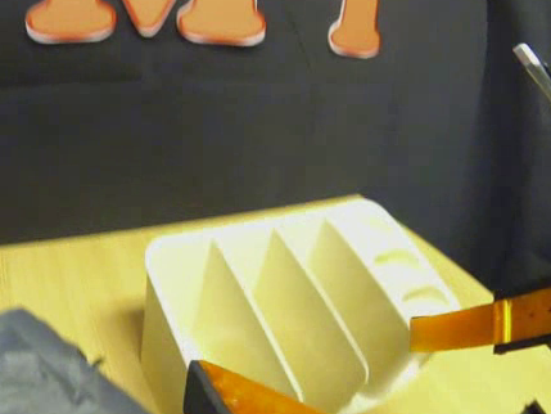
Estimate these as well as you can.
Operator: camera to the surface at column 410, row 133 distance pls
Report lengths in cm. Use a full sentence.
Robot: The surface at column 410, row 133 is at a depth of 98.6 cm.
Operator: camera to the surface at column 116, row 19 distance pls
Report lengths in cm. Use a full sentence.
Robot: The surface at column 116, row 19 is at a depth of 51.1 cm.
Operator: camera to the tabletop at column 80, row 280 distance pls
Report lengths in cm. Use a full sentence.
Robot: The tabletop at column 80, row 280 is at a depth of 58.9 cm.
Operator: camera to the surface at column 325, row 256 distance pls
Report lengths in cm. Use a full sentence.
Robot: The surface at column 325, row 256 is at a depth of 53.2 cm.
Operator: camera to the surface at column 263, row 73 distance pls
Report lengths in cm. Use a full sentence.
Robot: The surface at column 263, row 73 is at a depth of 70.6 cm.
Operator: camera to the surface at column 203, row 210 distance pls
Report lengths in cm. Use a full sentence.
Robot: The surface at column 203, row 210 is at a depth of 84.4 cm.
